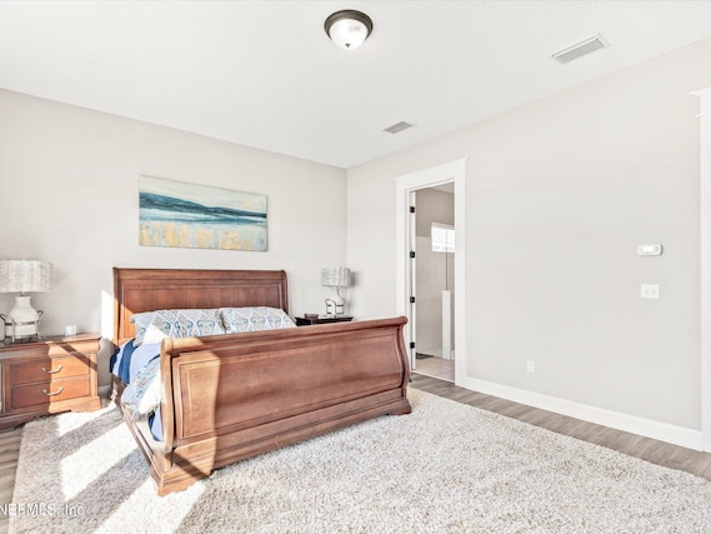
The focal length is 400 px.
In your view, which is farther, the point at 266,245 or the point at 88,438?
the point at 266,245

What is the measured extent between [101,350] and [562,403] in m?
4.35

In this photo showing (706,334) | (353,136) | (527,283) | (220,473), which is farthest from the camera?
(353,136)

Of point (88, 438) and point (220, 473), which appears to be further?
point (88, 438)

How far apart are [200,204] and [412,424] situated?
3.28 m

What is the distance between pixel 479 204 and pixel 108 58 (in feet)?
11.7

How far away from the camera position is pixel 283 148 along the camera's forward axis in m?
5.11

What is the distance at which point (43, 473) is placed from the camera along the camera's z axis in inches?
93.2

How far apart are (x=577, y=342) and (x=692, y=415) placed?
87 cm

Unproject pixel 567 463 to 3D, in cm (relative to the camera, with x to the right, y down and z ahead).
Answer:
(135, 125, 261)

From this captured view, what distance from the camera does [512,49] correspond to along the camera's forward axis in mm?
2968

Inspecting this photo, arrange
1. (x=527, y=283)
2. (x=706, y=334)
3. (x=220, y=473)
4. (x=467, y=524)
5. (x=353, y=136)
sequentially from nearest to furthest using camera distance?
1. (x=467, y=524)
2. (x=220, y=473)
3. (x=706, y=334)
4. (x=527, y=283)
5. (x=353, y=136)

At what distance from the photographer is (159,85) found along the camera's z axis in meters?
3.43

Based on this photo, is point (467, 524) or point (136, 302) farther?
point (136, 302)

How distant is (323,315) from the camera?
5499 millimetres

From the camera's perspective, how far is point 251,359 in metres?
2.60

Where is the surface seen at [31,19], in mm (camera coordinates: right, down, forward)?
(-2106, -1609, 2569)

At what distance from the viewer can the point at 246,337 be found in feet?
8.28

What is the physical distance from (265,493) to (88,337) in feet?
7.62

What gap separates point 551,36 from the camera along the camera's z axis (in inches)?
111

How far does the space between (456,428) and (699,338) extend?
5.94 feet

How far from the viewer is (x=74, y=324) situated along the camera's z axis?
12.3 feet

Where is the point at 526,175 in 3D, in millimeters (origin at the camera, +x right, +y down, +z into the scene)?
(1647, -881, 3926)
